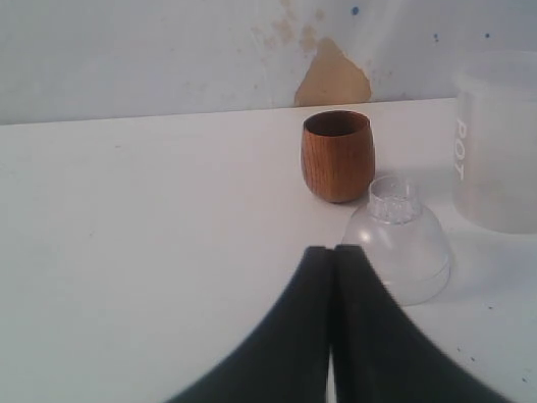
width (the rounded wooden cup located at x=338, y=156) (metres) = 0.073
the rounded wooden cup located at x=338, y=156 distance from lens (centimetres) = 47.2
